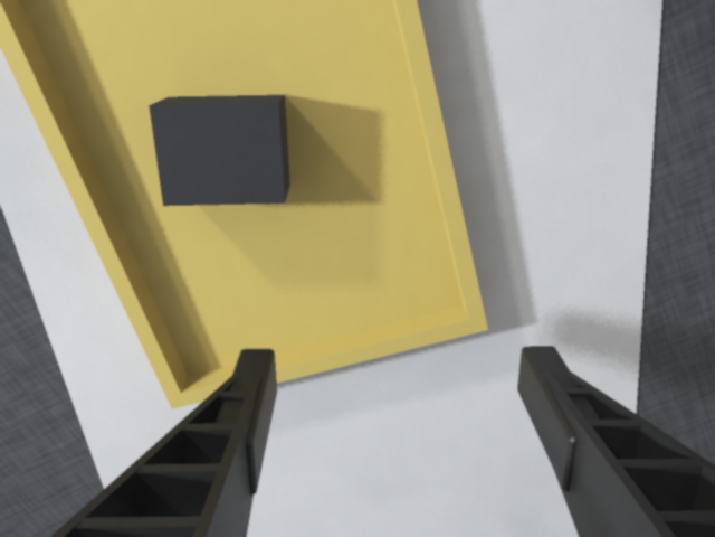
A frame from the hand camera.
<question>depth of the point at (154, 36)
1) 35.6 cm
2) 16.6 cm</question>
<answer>2</answer>
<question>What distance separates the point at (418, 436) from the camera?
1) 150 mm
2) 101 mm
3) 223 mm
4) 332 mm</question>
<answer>3</answer>
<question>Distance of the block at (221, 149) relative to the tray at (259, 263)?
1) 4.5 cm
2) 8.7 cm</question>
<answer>1</answer>
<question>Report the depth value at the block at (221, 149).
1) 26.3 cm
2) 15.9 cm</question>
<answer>2</answer>
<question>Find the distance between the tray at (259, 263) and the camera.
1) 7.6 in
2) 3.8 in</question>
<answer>1</answer>
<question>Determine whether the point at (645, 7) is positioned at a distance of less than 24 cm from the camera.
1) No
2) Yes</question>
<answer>2</answer>
